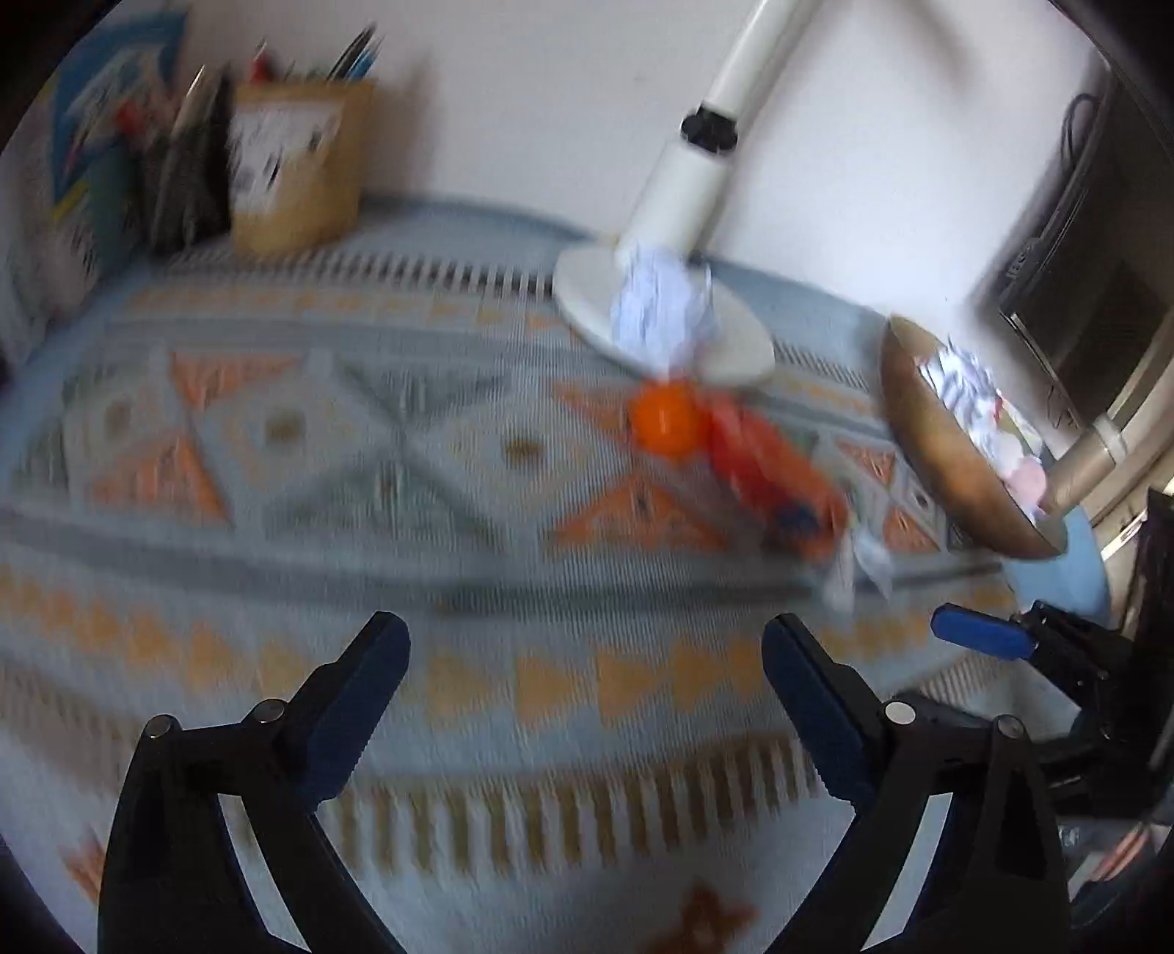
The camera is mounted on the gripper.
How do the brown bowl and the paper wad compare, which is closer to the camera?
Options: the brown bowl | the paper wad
the paper wad
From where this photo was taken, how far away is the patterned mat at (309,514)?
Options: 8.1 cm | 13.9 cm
13.9 cm
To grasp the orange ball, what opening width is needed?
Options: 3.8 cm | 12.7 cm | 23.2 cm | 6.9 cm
3.8 cm
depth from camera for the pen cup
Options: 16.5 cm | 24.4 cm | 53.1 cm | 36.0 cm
16.5 cm
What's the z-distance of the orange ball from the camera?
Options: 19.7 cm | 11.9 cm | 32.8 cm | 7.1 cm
19.7 cm
